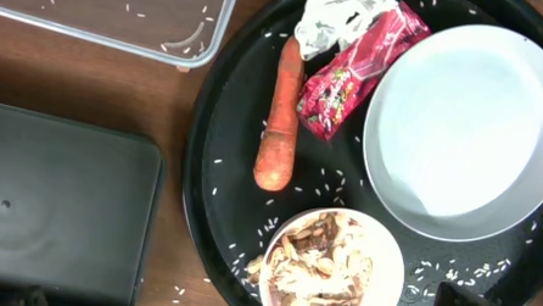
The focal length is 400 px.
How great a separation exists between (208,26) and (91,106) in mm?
122

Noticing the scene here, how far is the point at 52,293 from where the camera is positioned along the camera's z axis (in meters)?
0.346

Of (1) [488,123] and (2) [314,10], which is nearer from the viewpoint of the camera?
(2) [314,10]

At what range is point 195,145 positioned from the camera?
33.7 cm

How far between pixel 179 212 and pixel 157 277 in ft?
0.214

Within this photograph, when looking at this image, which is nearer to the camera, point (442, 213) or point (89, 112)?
point (89, 112)

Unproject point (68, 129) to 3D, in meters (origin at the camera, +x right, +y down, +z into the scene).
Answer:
(-0.176, -0.020, 0.331)

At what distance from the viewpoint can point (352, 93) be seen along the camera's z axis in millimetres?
343

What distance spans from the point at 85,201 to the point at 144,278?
0.289ft

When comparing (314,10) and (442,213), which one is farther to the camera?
(442,213)

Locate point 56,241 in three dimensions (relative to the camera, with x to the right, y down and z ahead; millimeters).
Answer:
(-194, 80, 341)

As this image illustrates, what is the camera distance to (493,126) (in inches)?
14.75

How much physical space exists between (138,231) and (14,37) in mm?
196

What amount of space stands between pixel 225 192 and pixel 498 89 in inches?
10.34

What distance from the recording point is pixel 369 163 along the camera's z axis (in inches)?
13.85

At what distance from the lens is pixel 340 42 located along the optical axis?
1.080 feet

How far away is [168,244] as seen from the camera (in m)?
0.354

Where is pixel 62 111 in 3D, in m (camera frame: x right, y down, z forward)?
(-0.181, -0.036, 0.330)

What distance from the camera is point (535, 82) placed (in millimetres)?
368

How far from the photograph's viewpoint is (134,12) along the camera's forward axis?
32.9cm

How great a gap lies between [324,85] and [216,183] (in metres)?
0.126
